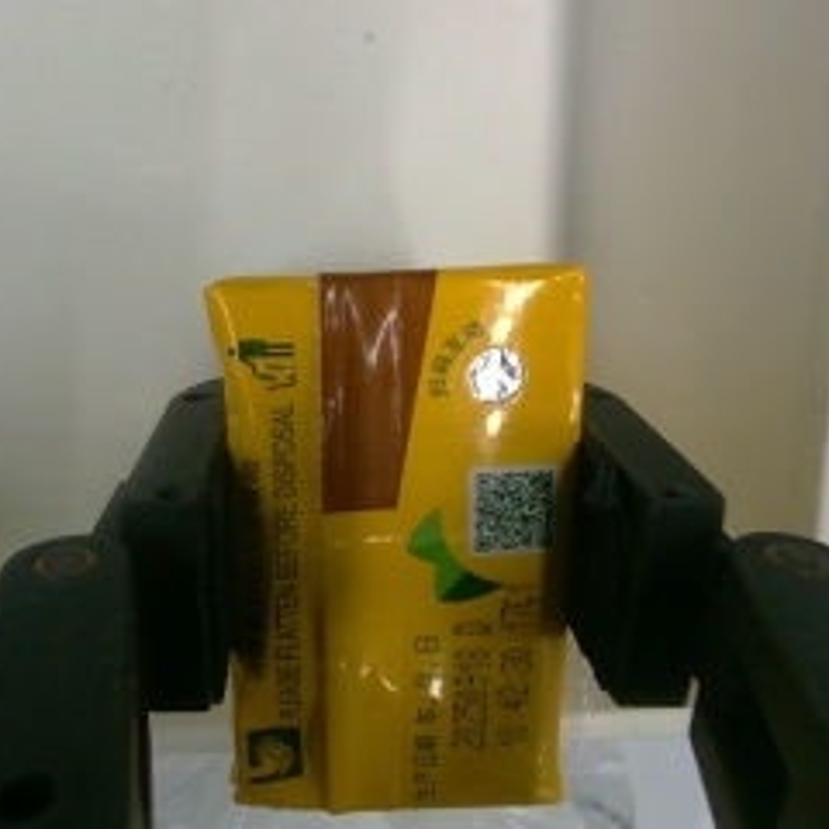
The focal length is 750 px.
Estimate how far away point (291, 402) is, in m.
0.075
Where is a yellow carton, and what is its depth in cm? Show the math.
Location: (405, 371)
Opposite edges: (239, 546), (566, 533)
Size in pixels = √((566 − 239)² + (546 − 533)²) = 327 px
Physical size ≈ 3.5 cm
Depth = focal length × physical size / size in pixels = 750 × 3.5 / 327 = 8.0 cm
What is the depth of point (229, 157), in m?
0.178
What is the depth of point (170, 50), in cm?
17.4
